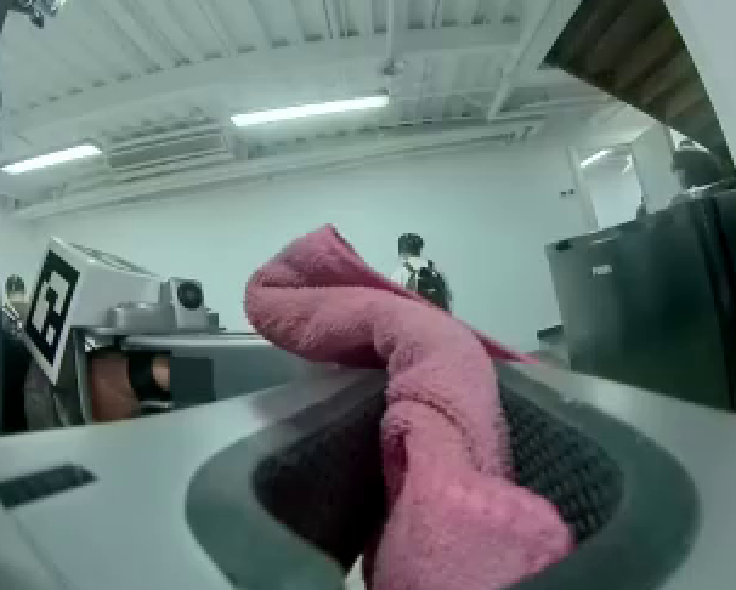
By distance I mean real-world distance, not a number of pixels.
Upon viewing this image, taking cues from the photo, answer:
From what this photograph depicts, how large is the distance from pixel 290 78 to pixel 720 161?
13.367 feet

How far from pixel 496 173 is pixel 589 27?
200.7cm

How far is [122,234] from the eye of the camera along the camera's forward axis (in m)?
3.938

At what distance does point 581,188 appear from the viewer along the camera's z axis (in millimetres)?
3719

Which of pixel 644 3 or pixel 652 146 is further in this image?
pixel 652 146

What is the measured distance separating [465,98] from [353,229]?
1.818 m

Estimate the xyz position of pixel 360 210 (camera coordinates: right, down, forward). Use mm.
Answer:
(-91, -892, 3862)

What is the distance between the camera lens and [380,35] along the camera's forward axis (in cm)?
218.2

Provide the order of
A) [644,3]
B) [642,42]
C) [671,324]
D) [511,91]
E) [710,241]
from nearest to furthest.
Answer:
[710,241], [671,324], [644,3], [642,42], [511,91]

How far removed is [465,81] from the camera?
2.939m

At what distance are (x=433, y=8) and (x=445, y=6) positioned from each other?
0.288 feet

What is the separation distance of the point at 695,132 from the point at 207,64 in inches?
163.79

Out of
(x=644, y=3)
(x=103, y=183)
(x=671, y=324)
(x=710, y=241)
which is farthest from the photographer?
(x=103, y=183)

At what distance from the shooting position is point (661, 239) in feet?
1.351

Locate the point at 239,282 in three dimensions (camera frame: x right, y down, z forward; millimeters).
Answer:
(-1348, -94, 3906)

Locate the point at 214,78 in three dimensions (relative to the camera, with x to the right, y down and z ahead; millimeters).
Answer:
(-1160, -1462, 2279)

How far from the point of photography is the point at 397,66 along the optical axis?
6.781ft

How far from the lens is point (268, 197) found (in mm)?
3894

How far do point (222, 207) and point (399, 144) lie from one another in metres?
2.046

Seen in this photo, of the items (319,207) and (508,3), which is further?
(319,207)

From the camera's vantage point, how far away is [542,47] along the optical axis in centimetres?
207.1

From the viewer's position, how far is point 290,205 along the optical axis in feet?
12.772

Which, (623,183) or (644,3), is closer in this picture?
(644,3)
